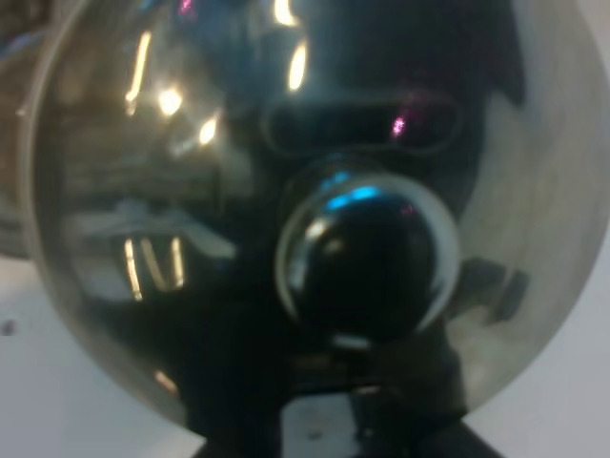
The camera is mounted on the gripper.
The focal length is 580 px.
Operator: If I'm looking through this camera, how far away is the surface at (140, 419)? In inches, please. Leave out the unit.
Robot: 10.3
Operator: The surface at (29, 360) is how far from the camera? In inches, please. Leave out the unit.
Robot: 8.8
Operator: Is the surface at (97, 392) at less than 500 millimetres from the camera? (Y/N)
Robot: Y
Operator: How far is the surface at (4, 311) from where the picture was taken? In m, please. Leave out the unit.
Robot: 0.214
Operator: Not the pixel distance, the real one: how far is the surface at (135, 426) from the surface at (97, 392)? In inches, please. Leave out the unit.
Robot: 1.1
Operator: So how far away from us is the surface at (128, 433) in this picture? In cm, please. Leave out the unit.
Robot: 26.1
